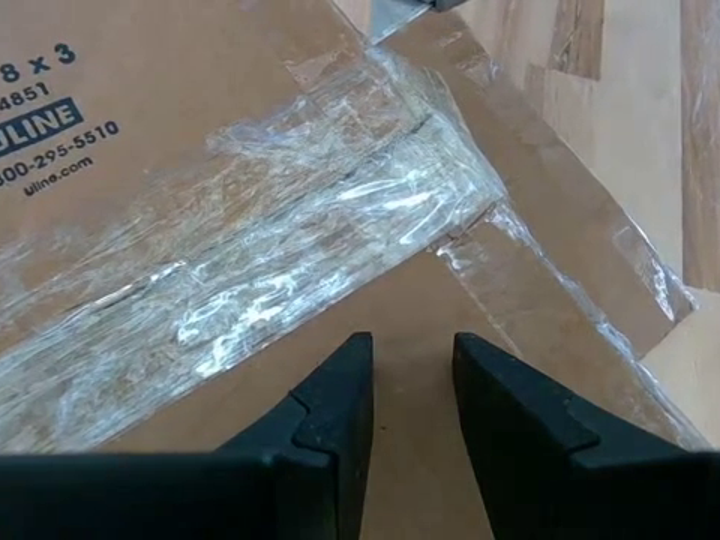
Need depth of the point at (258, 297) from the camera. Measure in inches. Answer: Around 4.7 in.
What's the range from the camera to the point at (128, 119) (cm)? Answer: Around 13.6 cm.
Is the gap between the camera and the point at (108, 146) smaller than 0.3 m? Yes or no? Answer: Yes.
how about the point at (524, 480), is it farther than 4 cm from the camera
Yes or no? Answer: Yes.
